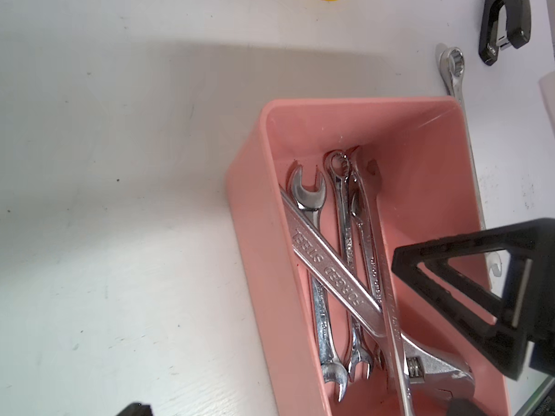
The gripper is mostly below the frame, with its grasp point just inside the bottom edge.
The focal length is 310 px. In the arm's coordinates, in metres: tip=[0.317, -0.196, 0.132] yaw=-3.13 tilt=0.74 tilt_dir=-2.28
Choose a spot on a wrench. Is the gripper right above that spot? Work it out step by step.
Wrench: at (308, 199)
Spot straight below the gripper: (205, 334)
Error right in the picture ≈ 0.074 m
Error up in the picture ≈ 0.089 m
Picture right, in the arm's axes = (cos(yaw), sin(yaw)) = (cos(-3.13), sin(-3.13)) = (-1.000, -0.012)
Picture up, in the arm's axes = (-sin(yaw), cos(yaw)) = (0.012, -1.000)
Move = error right * picture right + error up * picture up = 0.074 * (-1.000, -0.012) + 0.089 * (0.012, -1.000) = (-0.073, -0.090) m
Goal = tip + move = (0.317, -0.196) + (-0.073, -0.090) = (0.244, -0.286) m
Length of the move = sqrt((-0.073)^2 + (-0.090)^2) = 0.116 m
Lined up (within 0.02 m)? 0.116 >= 0.02, so no
